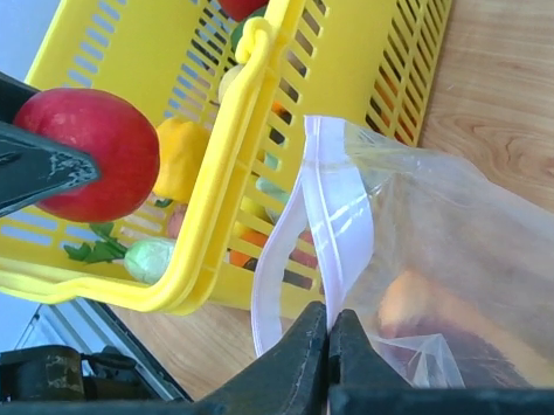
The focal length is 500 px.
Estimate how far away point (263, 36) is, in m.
0.26
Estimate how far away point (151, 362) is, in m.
0.59
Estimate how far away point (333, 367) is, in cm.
10.2
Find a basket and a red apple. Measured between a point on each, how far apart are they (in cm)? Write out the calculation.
Basket: pixel (337, 53), depth ≈ 33.4 cm
Red apple: pixel (85, 119), depth ≈ 25.6 cm
Offset in the image plane ≈ 14.3 cm
Depth offset = 33.4 − 25.6 = 7.8 cm
Straight-line distance = √(offset in the image plane² + depth offset²) = √(14.3² + 7.8²) = 16.3 cm
